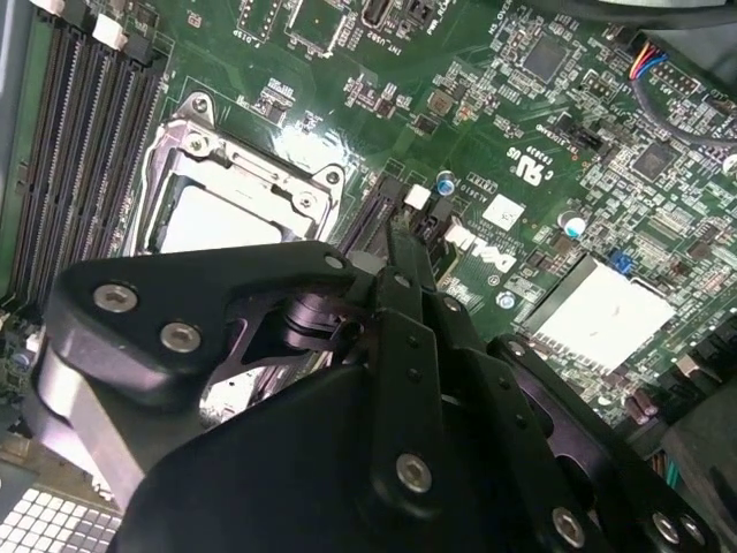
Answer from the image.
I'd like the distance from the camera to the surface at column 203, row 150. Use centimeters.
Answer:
17.3 cm
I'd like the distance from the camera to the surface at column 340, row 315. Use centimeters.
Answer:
11.8 cm
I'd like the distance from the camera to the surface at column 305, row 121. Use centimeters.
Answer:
17.1 cm
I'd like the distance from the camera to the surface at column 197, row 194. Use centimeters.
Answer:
18.0 cm
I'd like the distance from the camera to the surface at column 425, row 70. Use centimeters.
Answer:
16.1 cm
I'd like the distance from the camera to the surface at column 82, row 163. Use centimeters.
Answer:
18.2 cm
